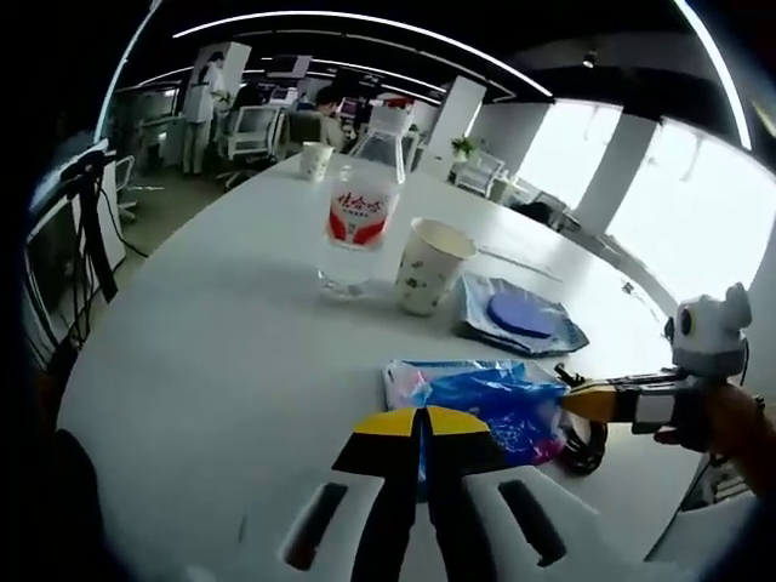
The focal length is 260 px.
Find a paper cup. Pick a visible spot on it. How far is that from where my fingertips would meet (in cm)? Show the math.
Where the fingertips would meet: at (408, 397), depth: about 12.4 cm
Paper cup: at (424, 284), depth: about 23.4 cm
Ahead = object depth - fingertip depth = 23.4 - 12.4 = 11.0 cm
Right of the fingertips: about 1.3 cm
Down from the fingertips: about -6.4 cm
Straight-line distance = sqrt(ahead^2 + right^2 + down^2) = sqrt(11.0^2 + 1.3^2 + (-6.4)^2) = 12.8 cm
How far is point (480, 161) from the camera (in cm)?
278.4
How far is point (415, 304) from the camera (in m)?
0.253
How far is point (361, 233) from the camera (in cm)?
19.5
